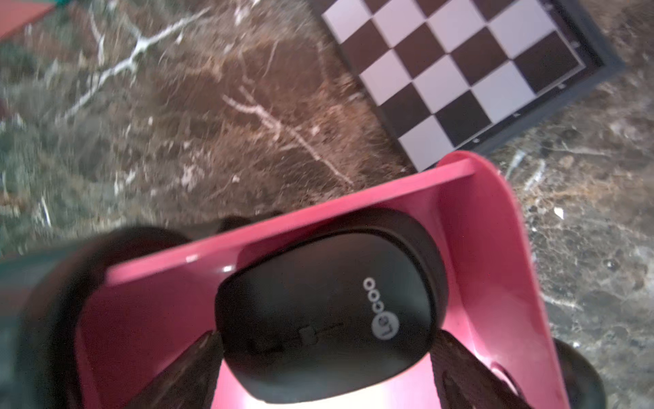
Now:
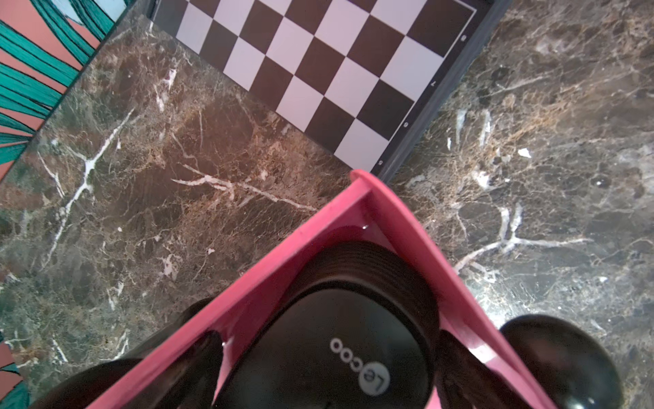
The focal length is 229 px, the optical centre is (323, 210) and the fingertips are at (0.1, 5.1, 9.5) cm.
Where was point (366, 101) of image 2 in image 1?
[449, 103]
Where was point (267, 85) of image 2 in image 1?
[362, 46]
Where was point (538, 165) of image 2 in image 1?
[566, 228]
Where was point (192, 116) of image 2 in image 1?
[267, 43]
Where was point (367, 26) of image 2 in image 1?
[479, 34]
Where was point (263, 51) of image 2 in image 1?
[371, 11]
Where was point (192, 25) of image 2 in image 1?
out of view
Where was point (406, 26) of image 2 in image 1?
[516, 51]
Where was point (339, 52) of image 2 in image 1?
[443, 47]
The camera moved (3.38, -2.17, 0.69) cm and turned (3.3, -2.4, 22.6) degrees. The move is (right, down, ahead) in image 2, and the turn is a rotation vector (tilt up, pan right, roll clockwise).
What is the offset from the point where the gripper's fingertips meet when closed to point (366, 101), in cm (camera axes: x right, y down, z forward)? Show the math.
Match in image 1: (449, 103)
Lens distortion: small, but non-square pixels can throw off triangulation
Depth by eye ≈ 15.5 cm
Right of the camera ≈ 2.9 cm
Down from the camera ≈ -6.9 cm
Offset = (right, down, depth) - fingertips = (2.9, -6.9, 15.5) - (0.1, 5.1, 9.5) = (2.8, -12.0, 6.0) cm
Between the fingers? no
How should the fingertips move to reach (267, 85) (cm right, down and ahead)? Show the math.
Match in image 1: (362, 46)
Lens distortion: small, but non-square pixels can throw off triangulation
Depth by eye ≈ 17.3 cm
Right of the camera ≈ -4.2 cm
Down from the camera ≈ -8.8 cm
Offset = (right, down, depth) - fingertips = (-4.2, -8.8, 17.3) - (0.1, 5.1, 9.5) = (-4.3, -13.9, 7.8) cm
Between the fingers? no
